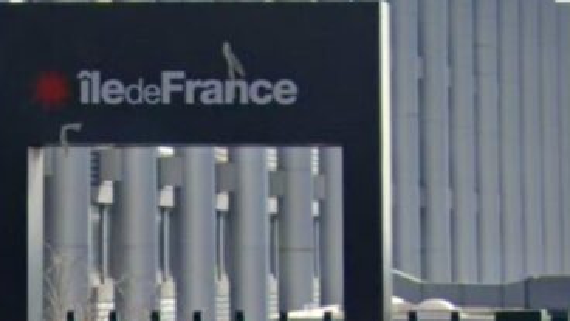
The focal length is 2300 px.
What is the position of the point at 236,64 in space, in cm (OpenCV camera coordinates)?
(-25, -49, 1179)

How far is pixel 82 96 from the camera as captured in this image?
39.0ft

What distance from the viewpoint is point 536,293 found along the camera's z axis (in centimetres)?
7381

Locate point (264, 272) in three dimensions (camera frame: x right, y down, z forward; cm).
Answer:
(-60, 320, 6605)

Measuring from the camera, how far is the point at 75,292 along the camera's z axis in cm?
5185

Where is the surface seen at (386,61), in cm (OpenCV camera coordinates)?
(52, -50, 1169)

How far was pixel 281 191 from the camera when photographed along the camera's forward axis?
7088 centimetres

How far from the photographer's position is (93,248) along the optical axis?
56843 millimetres

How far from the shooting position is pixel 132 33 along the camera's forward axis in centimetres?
1186

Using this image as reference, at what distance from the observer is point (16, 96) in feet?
39.2

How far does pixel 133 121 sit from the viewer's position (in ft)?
38.8

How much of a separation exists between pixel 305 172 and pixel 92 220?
14.9m

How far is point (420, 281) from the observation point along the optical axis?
7879 cm

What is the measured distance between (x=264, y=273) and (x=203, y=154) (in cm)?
548

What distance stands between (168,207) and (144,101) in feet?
167

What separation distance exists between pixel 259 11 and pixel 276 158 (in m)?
59.0

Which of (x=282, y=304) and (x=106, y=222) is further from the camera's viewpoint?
(x=282, y=304)

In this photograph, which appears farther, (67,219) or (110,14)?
(67,219)

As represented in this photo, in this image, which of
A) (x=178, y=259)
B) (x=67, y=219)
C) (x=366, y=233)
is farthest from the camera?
(x=178, y=259)

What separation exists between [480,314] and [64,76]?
53480mm

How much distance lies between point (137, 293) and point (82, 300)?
199 inches

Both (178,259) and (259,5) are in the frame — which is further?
(178,259)

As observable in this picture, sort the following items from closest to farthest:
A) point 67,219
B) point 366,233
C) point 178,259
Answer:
point 366,233 < point 67,219 < point 178,259
